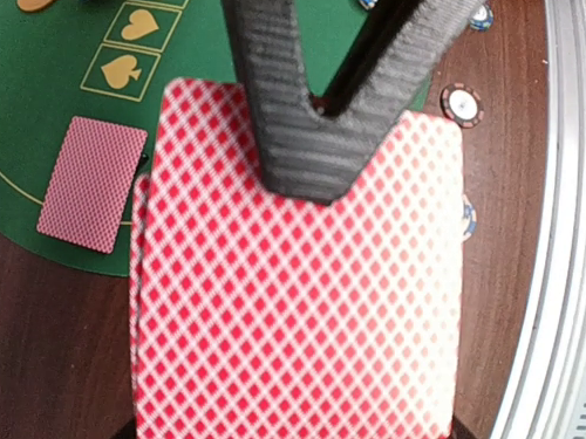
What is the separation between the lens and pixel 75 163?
0.248 metres

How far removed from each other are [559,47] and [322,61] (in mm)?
270

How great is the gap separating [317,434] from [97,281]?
0.761 feet

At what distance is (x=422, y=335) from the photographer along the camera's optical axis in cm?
7.3

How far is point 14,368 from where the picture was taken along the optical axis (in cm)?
23.4

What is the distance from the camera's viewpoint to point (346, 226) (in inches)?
2.90

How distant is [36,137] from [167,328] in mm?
273

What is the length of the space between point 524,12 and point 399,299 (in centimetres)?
41.4

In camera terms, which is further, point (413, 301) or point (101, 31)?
point (101, 31)

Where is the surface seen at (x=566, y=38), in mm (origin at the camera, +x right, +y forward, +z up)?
(301, 330, 200)

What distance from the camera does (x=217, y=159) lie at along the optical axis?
0.073 meters

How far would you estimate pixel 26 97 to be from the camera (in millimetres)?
262

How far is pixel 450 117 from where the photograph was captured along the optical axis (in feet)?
0.967

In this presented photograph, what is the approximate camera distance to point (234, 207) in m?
0.071

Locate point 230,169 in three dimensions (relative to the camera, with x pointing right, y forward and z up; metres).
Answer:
(-0.012, 0.072, 0.009)

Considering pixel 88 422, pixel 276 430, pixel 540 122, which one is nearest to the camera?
pixel 276 430

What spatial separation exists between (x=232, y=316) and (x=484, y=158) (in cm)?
28.9

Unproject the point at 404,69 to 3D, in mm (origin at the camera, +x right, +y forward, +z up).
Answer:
(18, 59, 24)

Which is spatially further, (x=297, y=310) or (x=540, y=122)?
(x=540, y=122)

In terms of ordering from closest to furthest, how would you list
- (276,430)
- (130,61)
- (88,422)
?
(276,430)
(88,422)
(130,61)

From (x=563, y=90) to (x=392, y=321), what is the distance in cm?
38.0

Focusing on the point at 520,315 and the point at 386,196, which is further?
the point at 520,315

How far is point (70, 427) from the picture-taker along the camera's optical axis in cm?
23.2
